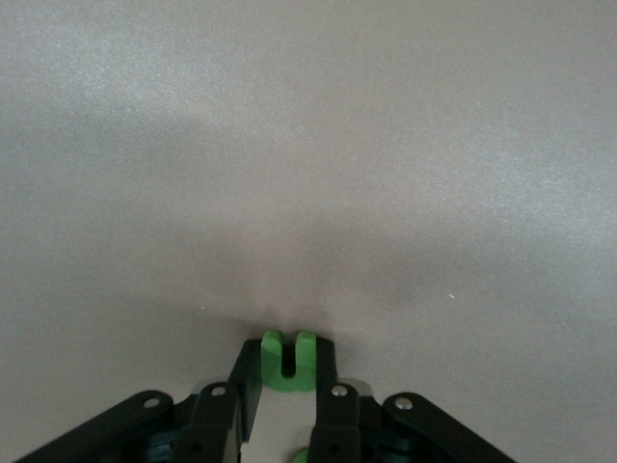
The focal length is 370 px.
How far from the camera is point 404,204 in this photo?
5.79 inches

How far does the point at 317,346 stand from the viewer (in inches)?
6.06

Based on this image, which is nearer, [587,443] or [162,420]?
[162,420]

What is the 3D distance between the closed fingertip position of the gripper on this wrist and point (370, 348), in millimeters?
39

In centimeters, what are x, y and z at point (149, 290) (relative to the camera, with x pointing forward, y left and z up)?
(15.3, 6.6, -2.3)

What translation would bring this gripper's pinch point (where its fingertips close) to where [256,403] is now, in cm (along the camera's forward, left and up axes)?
(-1.9, 1.1, -0.3)

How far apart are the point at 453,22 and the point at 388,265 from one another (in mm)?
94

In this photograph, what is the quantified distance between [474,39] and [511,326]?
4.50 inches

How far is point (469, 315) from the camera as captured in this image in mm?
154

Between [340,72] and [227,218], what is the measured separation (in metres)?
0.071

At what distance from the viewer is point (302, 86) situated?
141 mm

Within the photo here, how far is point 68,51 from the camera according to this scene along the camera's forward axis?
0.457 feet

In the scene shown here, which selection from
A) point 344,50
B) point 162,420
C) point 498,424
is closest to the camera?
point 162,420

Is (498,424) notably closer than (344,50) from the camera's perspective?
No

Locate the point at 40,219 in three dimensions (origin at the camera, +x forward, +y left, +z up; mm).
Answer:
(149, 109, 7)

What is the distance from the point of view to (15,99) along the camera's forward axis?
142mm

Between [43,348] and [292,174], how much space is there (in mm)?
129

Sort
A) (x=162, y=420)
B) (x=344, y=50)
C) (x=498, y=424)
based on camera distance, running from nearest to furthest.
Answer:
(x=162, y=420), (x=344, y=50), (x=498, y=424)

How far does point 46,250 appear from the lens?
0.151m

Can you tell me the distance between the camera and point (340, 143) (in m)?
0.144

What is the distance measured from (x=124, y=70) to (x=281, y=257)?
9.3 centimetres

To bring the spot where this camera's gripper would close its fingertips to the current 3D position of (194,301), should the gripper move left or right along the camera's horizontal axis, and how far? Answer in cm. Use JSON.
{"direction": "left", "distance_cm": 3.8}

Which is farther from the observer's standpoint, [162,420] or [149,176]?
[149,176]

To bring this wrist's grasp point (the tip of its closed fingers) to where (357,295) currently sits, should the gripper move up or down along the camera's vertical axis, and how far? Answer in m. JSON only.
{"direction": "up", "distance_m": 0.038}

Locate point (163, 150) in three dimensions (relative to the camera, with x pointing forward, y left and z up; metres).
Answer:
(0.145, 0.058, 0.033)

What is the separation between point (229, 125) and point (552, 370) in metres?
0.167

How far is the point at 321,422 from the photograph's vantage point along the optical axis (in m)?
0.095
